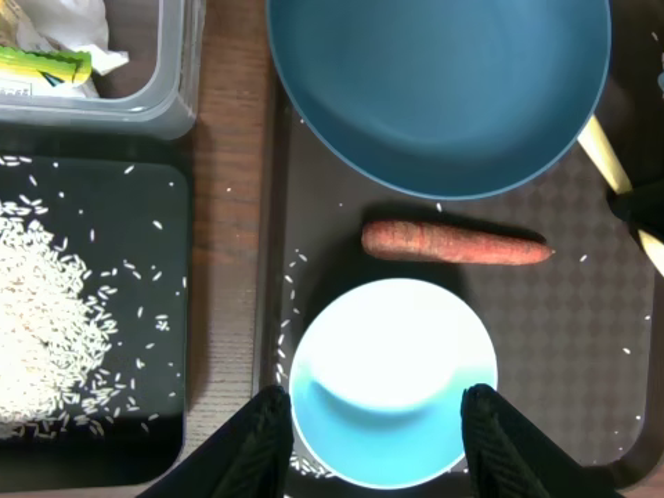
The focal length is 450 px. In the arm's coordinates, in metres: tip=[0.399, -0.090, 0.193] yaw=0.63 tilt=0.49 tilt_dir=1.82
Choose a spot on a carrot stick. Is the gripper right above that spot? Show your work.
Carrot stick: pixel (399, 241)
Spot straight below the gripper: (310, 301)
Error right in the image ~ 0.050 m
Error up in the image ~ 0.039 m
Image right, in the arm's axes = (cos(yaw), sin(yaw)) = (cos(0.63), sin(0.63)) = (0.808, 0.589)
Image up, in the arm's axes = (-sin(yaw), cos(yaw)) = (-0.589, 0.808)
Move = error right * image right + error up * image up = 0.050 * (0.808, 0.589) + 0.039 * (-0.589, 0.808) = (0.017, 0.061) m
New position = tip + move = (0.399, -0.090) + (0.017, 0.061) = (0.416, -0.029) m
Length of the move = sqrt(0.017**2 + 0.061**2) = 0.063 m
Lined up (within 0.02 m)? 0.063 >= 0.02, so no
